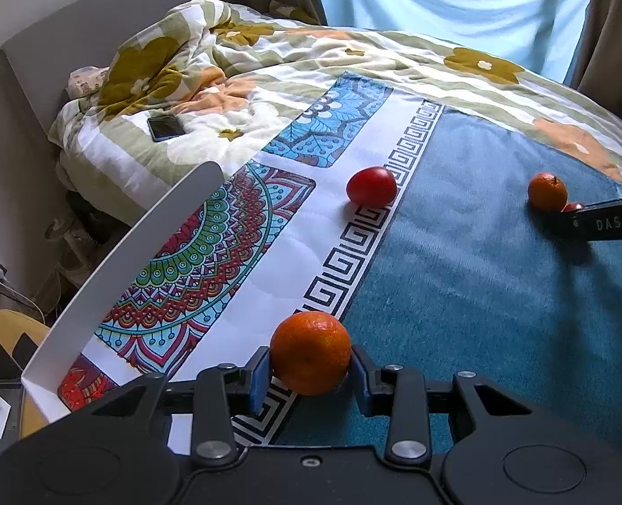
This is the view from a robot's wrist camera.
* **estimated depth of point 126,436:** 57 mm.
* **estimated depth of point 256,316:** 186 mm.
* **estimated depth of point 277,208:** 237 mm.
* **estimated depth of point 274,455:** 59 mm.
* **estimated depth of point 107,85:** 735 mm.
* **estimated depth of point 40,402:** 124 mm.
